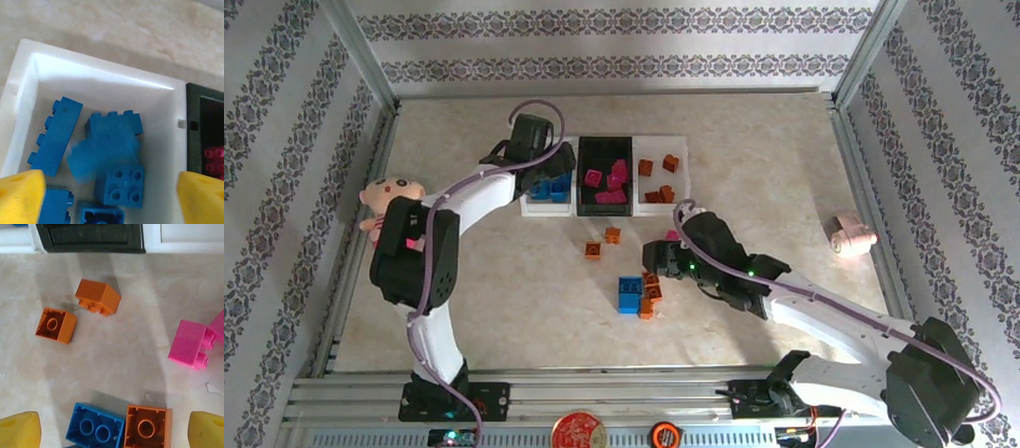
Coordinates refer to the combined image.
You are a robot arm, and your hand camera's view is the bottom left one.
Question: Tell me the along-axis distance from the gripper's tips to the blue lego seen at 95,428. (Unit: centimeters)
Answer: 7.3 cm.

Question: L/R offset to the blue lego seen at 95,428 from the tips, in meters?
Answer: 0.015 m to the left.

